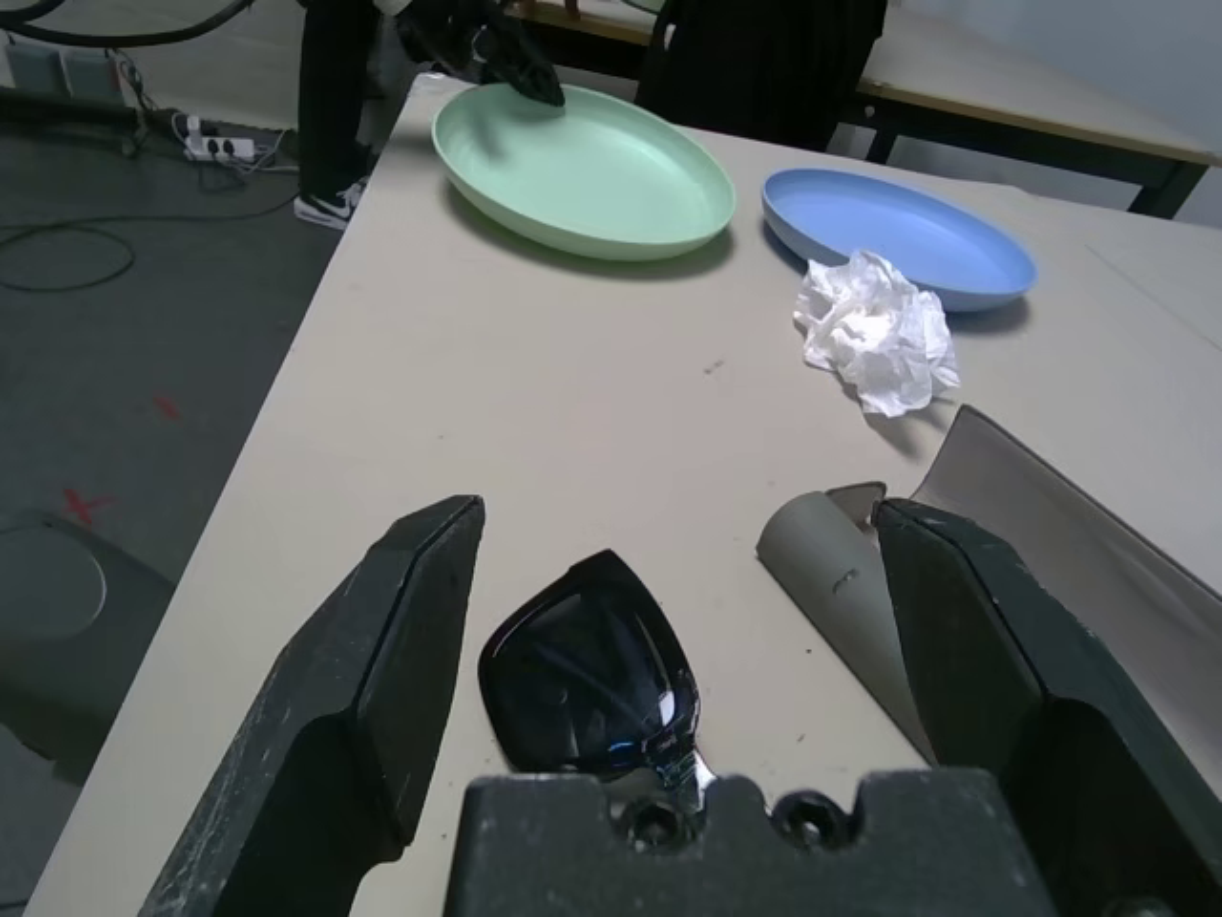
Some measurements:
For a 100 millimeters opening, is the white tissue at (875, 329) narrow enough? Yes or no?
Yes.
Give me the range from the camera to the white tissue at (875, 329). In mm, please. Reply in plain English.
Depth: 370 millimeters.
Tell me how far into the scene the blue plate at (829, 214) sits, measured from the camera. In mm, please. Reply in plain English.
Around 554 millimeters.
